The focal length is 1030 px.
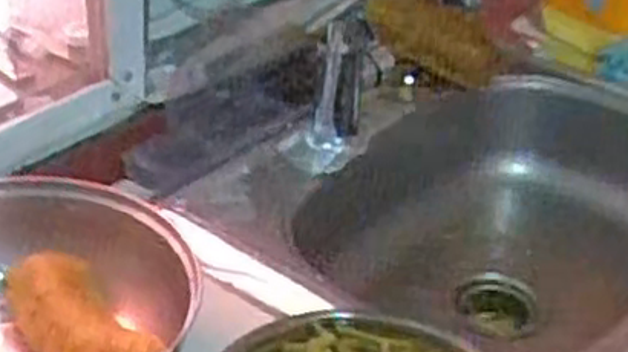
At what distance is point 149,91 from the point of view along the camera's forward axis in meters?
1.039

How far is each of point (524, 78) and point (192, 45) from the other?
1.366 ft

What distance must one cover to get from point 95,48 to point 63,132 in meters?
0.129

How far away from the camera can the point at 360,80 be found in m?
1.090

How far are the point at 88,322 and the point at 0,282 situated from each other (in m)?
0.110

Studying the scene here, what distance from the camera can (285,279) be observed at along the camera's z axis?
2.839 feet

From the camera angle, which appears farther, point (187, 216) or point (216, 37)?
point (216, 37)

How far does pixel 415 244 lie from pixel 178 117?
0.944 feet

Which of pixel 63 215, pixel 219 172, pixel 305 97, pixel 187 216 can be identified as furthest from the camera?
pixel 305 97

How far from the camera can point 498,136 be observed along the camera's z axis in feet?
4.000

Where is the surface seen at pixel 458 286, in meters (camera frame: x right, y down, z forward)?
(0.157, 0.122, 1.144)

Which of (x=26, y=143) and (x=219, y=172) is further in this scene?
(x=219, y=172)

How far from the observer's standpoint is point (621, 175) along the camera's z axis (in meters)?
1.219

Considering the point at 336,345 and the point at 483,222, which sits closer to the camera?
the point at 336,345

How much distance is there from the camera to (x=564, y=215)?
1.218 m

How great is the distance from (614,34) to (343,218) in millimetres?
455

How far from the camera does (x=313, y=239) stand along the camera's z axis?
1.079 meters

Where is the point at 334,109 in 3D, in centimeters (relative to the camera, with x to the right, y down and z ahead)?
(2.2, -7.2, 112.9)

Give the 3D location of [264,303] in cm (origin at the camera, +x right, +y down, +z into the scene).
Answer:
(-4.2, 10.8, 86.6)

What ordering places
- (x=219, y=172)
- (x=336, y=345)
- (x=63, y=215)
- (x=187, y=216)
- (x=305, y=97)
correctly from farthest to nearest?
1. (x=305, y=97)
2. (x=219, y=172)
3. (x=187, y=216)
4. (x=63, y=215)
5. (x=336, y=345)

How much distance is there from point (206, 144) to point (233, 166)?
44mm

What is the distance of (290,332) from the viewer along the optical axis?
0.745 meters

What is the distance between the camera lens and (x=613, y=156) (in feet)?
3.994
